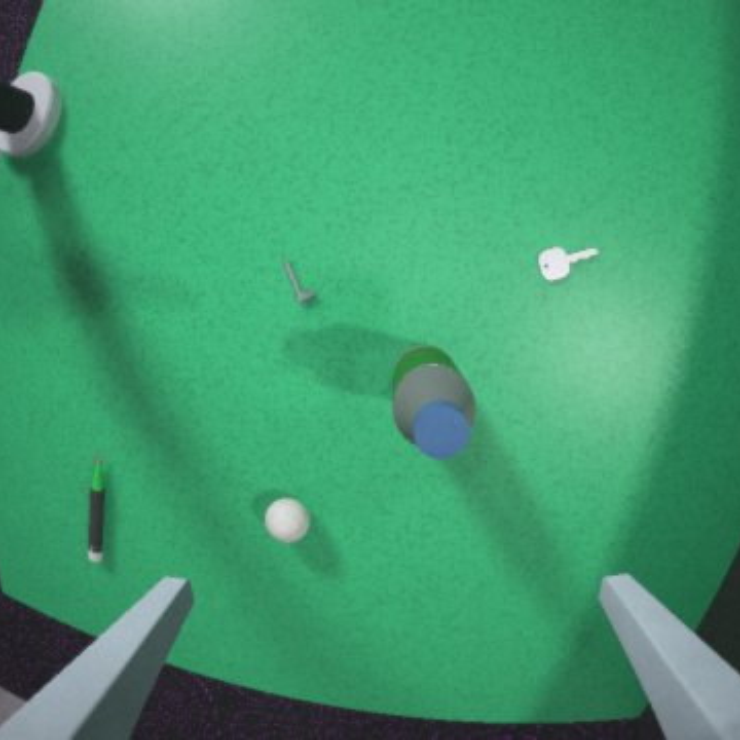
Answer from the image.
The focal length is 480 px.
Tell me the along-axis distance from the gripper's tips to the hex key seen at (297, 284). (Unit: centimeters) 29.8 cm
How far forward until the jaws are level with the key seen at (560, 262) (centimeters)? 30.1 cm
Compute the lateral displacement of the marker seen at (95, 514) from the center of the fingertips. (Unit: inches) Left 12.1 in
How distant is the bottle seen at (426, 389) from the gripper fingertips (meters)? 0.183 m
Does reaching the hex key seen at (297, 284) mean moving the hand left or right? Left
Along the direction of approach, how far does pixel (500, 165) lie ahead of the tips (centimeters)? 30.5 cm
